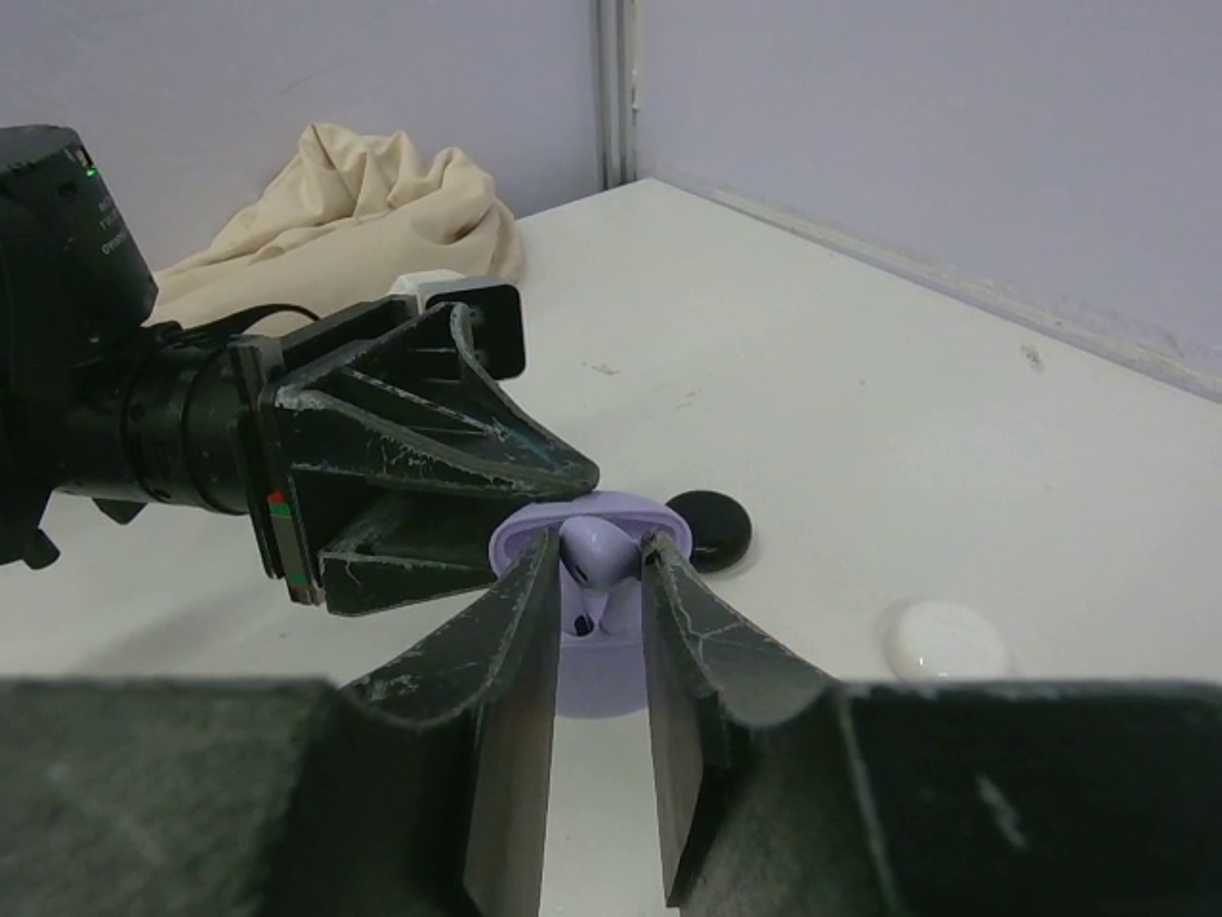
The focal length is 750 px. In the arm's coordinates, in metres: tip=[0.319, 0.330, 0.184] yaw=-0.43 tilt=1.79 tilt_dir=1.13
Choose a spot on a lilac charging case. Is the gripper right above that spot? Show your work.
Lilac charging case: at (600, 677)
Where the gripper would land: (601, 545)
Gap right in the image ≈ -0.001 m
Gap up in the image ≈ -0.006 m
Image right, in the arm's axes = (cos(yaw), sin(yaw)) = (cos(-0.43), sin(-0.43)) = (0.909, -0.417)
Image up, in the arm's axes = (-sin(yaw), cos(yaw)) = (0.417, 0.909)
Move = gap right × image right + gap up × image up = -0.001 × (0.909, -0.417) + (-0.006) × (0.417, 0.909) = (-0.003, -0.005) m
Goal = tip + move = (0.319, 0.330) + (-0.003, -0.005) = (0.316, 0.325) m
Length of the move = √((-0.003)² + (-0.005)²) = 0.006 m
Lined up (within 0.02 m)? 0.006 < 0.02, so yes
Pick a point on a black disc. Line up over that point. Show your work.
Black disc: at (718, 524)
Where the gripper would land: (601, 545)
Gap right in the image ≈ 0.055 m
Gap up in the image ≈ 0.165 m
Image right, in the arm's axes = (cos(yaw), sin(yaw)) = (cos(-0.43), sin(-0.43)) = (0.909, -0.417)
Image up, in the arm's axes = (-sin(yaw), cos(yaw)) = (0.417, 0.909)
Move = gap right × image right + gap up × image up = 0.055 × (0.909, -0.417) + 0.165 × (0.417, 0.909) = (0.119, 0.127) m
Goal = tip + move = (0.319, 0.330) + (0.119, 0.127) = (0.438, 0.457) m
Length of the move = √(0.119² + 0.127²) = 0.174 m
Lined up already (within 0.02 m)? 0.174 ≥ 0.02, so no
